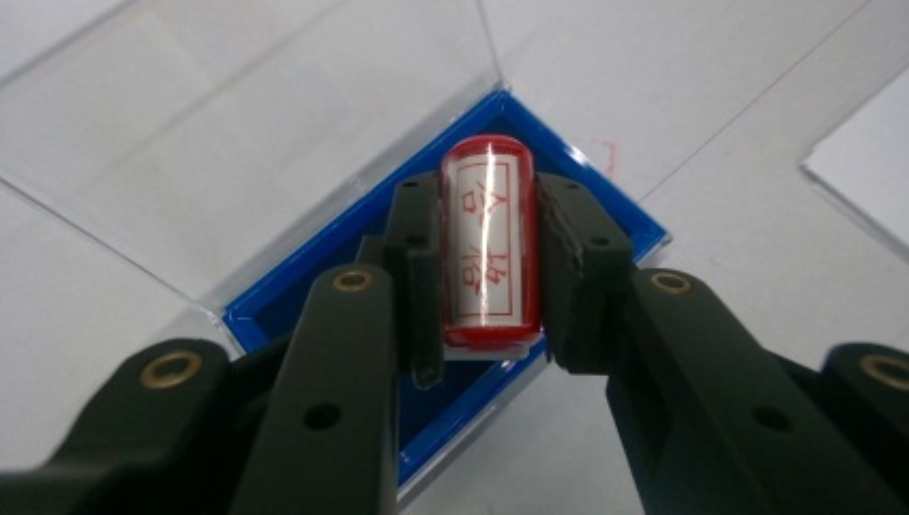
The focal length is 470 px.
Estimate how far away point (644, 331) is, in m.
0.072
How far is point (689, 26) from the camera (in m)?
0.201
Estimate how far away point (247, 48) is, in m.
0.213
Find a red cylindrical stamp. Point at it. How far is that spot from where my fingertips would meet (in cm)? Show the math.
Where the fingertips would meet: pixel (475, 237), depth ≈ 10.8 cm
Red cylindrical stamp: pixel (487, 166), depth ≈ 10.5 cm
Ahead = object depth − fingertip depth = 10.5 − 10.8 = -0.3 cm
Right of the fingertips ≈ 0.3 cm
Down from the fingertips ≈ -1.6 cm
Distance = √(ahead² + right² + down²) = √((-0.3)² + 0.3² + (-1.6)²) = 1.7 cm
